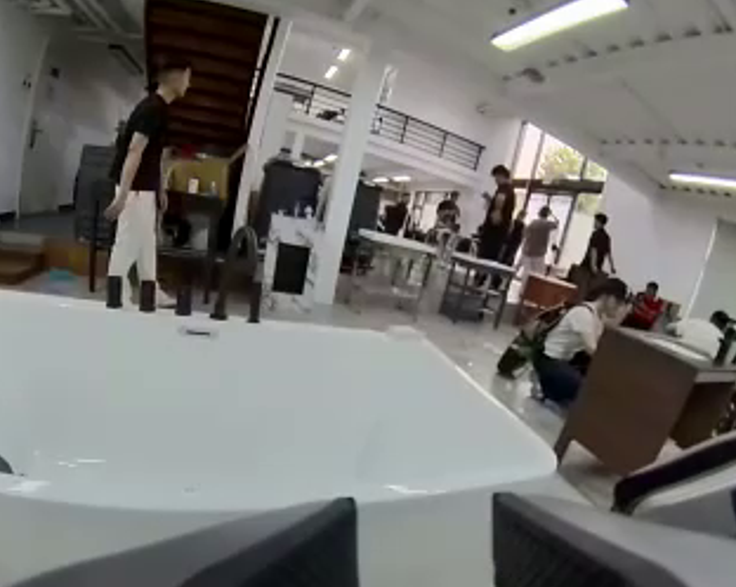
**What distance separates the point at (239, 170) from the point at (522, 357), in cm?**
That's roughly 310.4 cm.

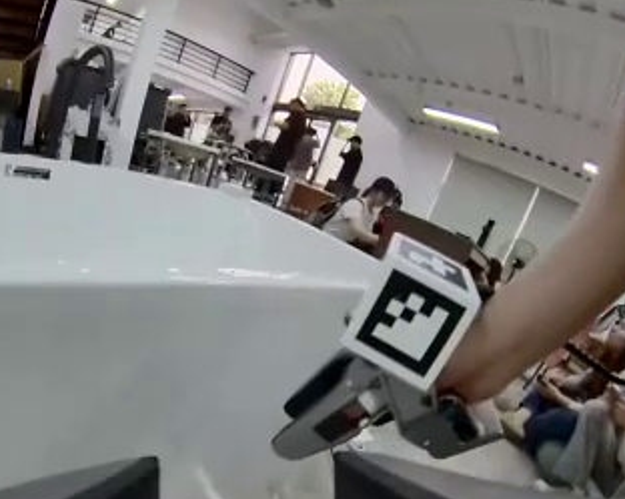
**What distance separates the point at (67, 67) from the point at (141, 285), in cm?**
That's roughly 347.9 cm.

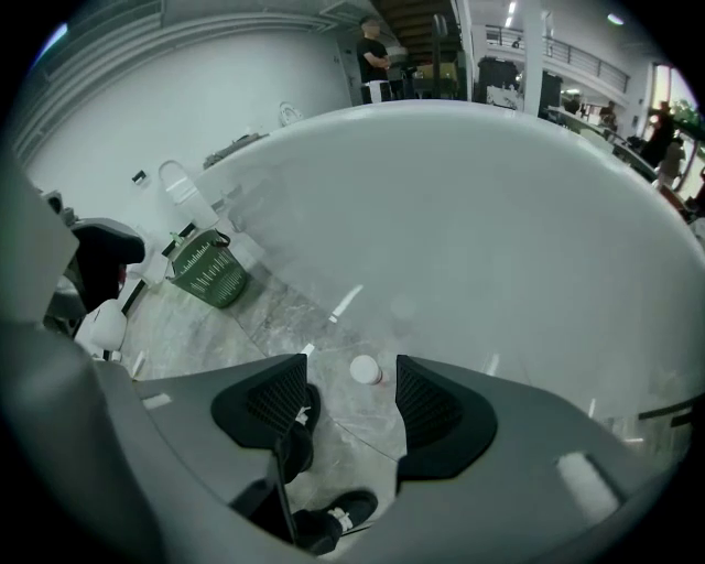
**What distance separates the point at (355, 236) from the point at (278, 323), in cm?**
That's roughly 64.7 cm.

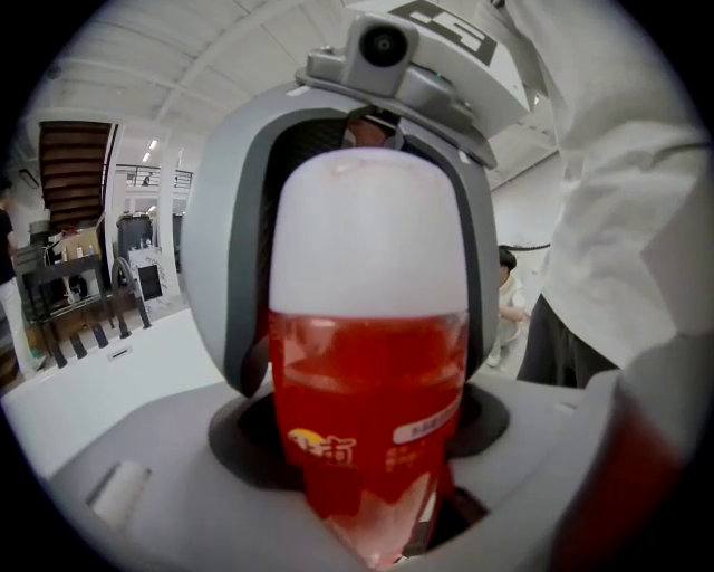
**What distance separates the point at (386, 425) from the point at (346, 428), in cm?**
That's roughly 0.9 cm.

